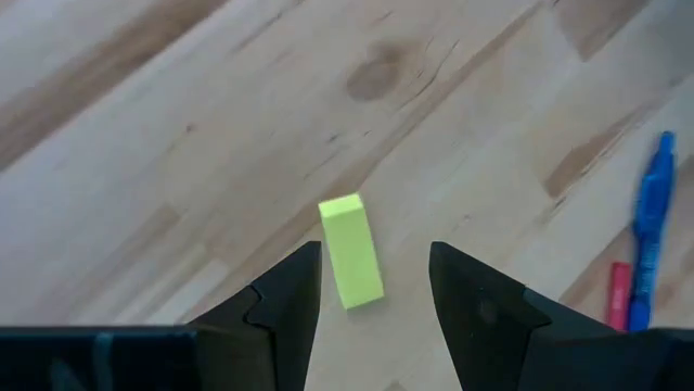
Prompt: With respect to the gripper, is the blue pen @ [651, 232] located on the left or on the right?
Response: Right.

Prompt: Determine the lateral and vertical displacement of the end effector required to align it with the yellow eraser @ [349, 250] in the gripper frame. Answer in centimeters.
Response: 1.0cm left, 2.2cm down.

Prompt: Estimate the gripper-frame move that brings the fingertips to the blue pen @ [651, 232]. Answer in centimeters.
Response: 16.4cm right, 3.2cm down, 8.6cm forward.

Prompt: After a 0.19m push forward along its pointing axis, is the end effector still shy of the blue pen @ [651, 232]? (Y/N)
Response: N.

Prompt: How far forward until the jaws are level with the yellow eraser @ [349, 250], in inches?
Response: 1.9in.

